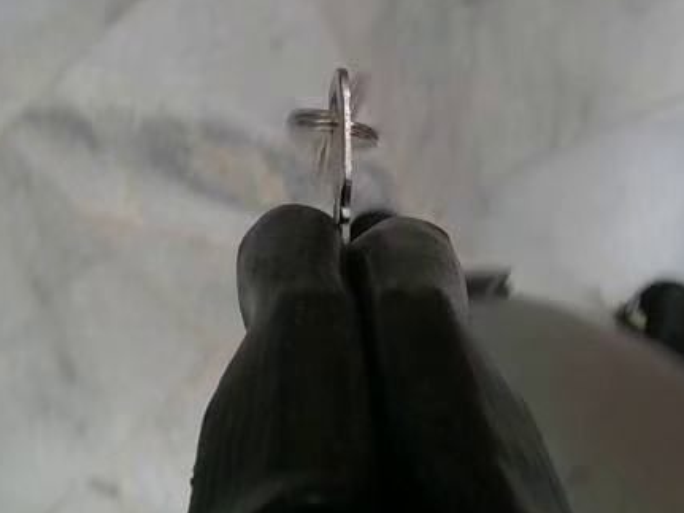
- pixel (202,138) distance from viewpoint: 0.625 m
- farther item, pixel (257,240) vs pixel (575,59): pixel (575,59)
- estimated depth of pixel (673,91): 0.631 m
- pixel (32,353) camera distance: 0.643 m
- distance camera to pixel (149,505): 0.648 m
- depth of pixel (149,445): 0.645 m
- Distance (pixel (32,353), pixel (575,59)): 0.616 m
